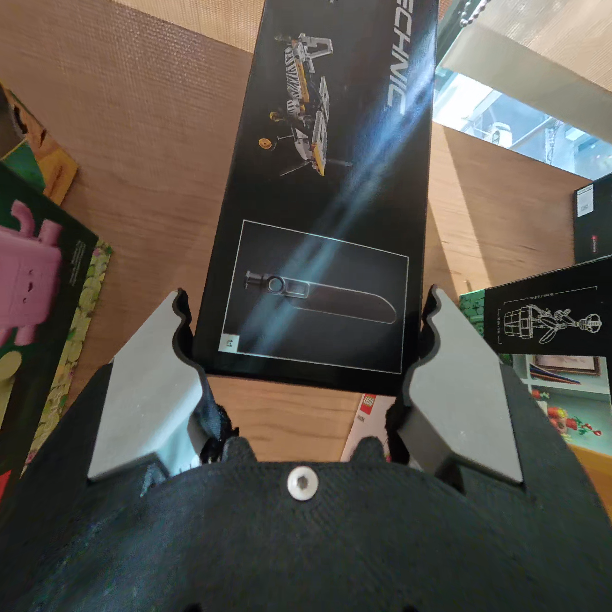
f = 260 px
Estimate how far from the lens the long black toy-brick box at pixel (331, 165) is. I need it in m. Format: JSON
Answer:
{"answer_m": 0.116}
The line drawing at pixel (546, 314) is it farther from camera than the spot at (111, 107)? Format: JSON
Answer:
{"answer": false}
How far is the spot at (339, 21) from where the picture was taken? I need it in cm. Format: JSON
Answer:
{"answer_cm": 13.1}
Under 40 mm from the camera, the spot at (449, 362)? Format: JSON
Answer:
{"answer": false}
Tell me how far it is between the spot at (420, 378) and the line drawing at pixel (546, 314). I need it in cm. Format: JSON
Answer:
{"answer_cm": 18.8}
